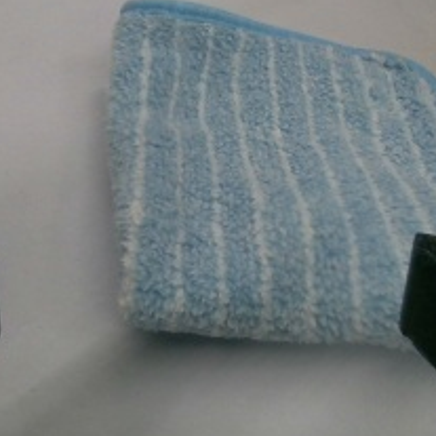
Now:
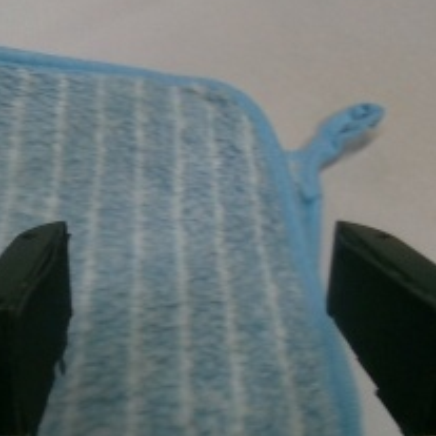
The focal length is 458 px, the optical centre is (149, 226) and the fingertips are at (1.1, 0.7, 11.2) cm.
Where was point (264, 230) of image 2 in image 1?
out of view
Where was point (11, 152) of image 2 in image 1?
[233, 95]
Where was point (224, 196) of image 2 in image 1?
[417, 138]
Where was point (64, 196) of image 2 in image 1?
[285, 130]
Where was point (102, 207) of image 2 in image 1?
[320, 139]
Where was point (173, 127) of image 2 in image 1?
[362, 85]
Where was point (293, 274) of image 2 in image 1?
out of view
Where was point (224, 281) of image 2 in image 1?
out of view
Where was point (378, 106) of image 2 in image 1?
out of view
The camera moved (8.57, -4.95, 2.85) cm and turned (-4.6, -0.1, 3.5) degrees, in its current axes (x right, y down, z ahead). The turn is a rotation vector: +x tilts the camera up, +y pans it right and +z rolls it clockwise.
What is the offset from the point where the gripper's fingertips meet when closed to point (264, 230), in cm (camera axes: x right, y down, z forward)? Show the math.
Match in image 1: out of view, so can't triangulate
Depth ≈ 16.1 cm
Right of the camera = (x - centre x) * depth / focal length = (264 - 149) * 16.1 / 458 = 4.0 cm
Down from the camera = (y - centre y) * depth / focal length = (230 - 226) * 16.1 / 458 = 0.1 cm
From the fingertips = (right, down, depth) - fingertips = (4.0, 0.1, 16.1) - (1.1, 0.7, 11.2) = (2.9, -0.6, 4.9) cm
Between the fingers? no
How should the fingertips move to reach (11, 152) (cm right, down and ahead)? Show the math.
Match in image 1: (233, 95)
Lens distortion: small
Corrected for the turn = (233, 95) rotated by (4.6, 0.1, -3.5) degrees = (227, 49)
Parallax in x = 227 - 11 = 216 px
Pixels from centre = 227 - 149 = 78 px
Depth = (focal length * move right - pixels from centre * move ahead) / parallax = (458 * 8.57 - 78 * 2.85) / 216 = (3925.06 - 222.3) / 216 = 3702.76 / 216 = 17.1 cm
Right of the camera = (x - centre x) * depth / focal length = (11 - 149) * 17.1 / 458 = -5.2 cm
Down from the camera = (y - centre y) * depth / focal length = (152 - 226) * 17.1 / 458 = -2.8 cm
From the fingertips = (right, down, depth) - fingertips = (-5.2, -2.8, 17.1) - (1.1, 0.7, 11.2) = (-6.3, -3.5, 5.9) cm
Between the fingers? no
